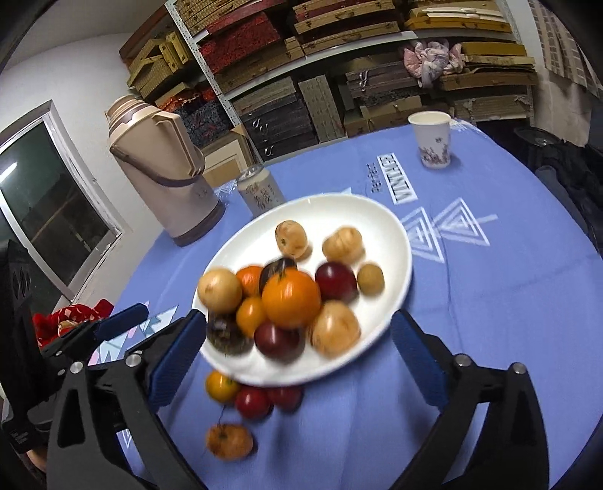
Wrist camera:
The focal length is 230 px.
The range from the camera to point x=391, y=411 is 131mm.
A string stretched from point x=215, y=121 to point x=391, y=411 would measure 1614mm.
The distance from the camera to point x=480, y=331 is 138mm.
